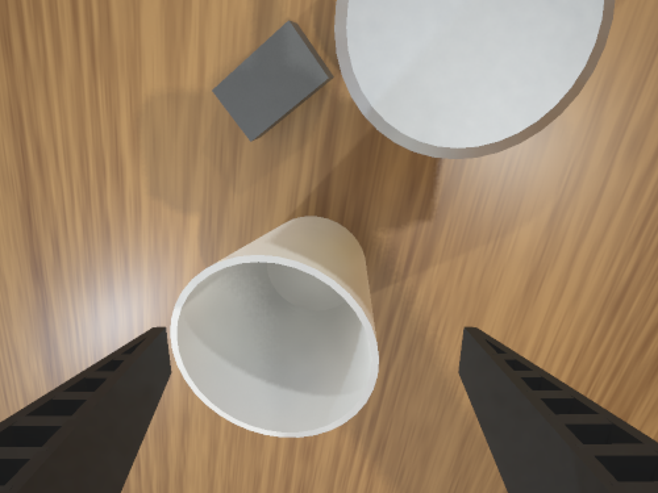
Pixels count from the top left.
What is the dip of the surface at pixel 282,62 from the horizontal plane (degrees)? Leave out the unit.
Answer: 0
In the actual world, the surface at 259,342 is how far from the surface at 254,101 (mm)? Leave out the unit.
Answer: 128
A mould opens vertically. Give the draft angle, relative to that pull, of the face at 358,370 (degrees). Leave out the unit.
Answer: 9
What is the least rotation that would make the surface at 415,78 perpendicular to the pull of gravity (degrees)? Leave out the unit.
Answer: 0
